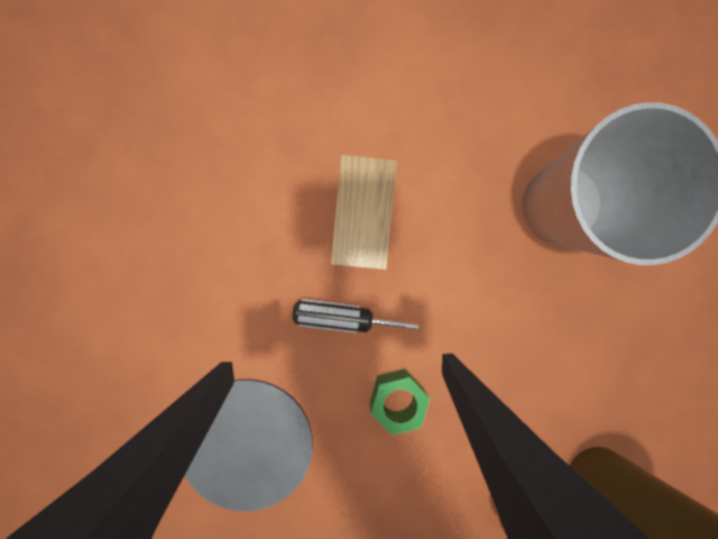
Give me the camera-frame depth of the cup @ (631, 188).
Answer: Maybe 25.1 cm.
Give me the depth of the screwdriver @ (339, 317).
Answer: Maybe 26.0 cm.
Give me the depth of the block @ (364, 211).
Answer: Maybe 22.7 cm.
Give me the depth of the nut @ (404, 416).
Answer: Maybe 27.3 cm.
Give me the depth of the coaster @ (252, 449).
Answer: Maybe 27.7 cm.
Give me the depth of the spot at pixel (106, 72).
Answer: Maybe 26.6 cm.
